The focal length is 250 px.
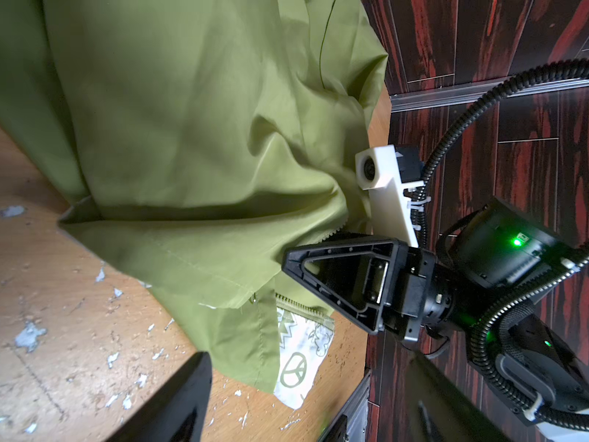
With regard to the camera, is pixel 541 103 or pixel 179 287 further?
pixel 541 103

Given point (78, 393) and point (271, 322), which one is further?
point (271, 322)

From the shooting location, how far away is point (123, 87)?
107 millimetres

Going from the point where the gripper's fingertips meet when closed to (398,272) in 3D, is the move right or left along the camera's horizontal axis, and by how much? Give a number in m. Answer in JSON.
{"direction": "right", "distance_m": 0.068}

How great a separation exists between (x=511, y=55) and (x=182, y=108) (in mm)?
728

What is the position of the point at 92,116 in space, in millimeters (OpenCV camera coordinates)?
(-86, -42, 110)

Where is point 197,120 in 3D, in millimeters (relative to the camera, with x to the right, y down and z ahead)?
(-46, -45, 122)

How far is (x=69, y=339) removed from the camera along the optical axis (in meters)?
0.128

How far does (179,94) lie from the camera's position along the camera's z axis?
11.5 centimetres

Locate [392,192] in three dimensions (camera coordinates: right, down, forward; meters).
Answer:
(0.077, -0.020, 0.190)

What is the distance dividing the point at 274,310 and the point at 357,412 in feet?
1.722

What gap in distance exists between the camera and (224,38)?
11.8cm

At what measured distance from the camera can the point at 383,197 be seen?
19.9 centimetres

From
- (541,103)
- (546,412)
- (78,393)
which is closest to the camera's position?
(78,393)

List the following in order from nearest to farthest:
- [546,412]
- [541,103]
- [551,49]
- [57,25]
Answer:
[57,25] < [546,412] < [551,49] < [541,103]

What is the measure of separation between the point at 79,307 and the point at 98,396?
0.050 m

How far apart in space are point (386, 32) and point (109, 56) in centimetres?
59.5

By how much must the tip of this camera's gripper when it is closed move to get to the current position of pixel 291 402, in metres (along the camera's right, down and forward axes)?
(-0.006, 0.112, 0.145)

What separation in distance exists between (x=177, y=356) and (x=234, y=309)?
47 millimetres

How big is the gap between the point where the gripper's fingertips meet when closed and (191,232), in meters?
0.079

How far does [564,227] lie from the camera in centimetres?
51.2

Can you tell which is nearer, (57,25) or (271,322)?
(57,25)

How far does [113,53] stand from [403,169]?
0.181 m

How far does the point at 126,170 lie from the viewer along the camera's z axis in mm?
119

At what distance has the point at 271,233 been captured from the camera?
15.1cm

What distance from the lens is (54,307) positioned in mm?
123

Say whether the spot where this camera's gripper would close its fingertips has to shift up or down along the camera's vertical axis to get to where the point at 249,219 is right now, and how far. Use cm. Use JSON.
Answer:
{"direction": "up", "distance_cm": 5.3}
